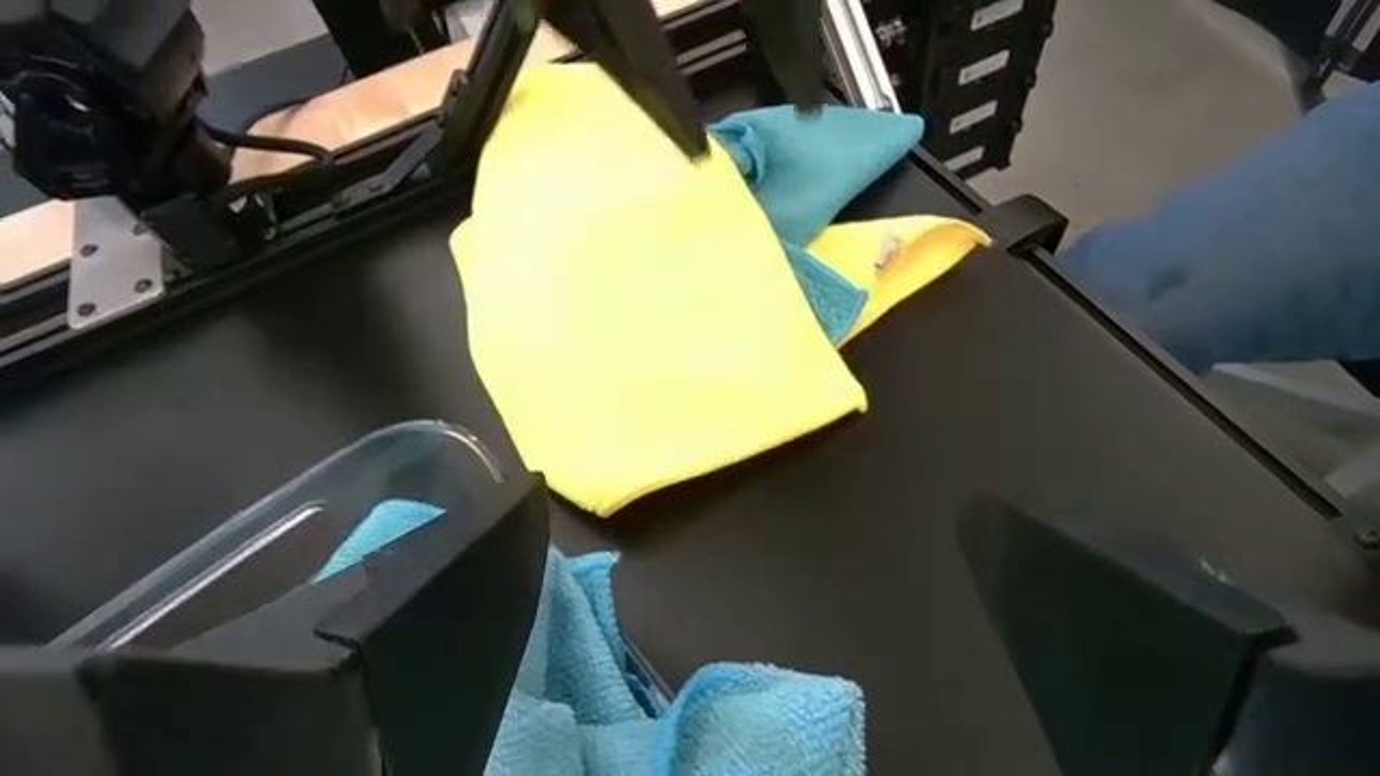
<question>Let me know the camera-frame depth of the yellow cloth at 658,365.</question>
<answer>30.7 cm, roughly.</answer>
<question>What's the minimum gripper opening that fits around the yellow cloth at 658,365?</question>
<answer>Around 15.3 cm, I'd say.</answer>
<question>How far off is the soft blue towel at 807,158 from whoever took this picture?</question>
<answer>It's roughly 35.9 cm from the lens.</answer>
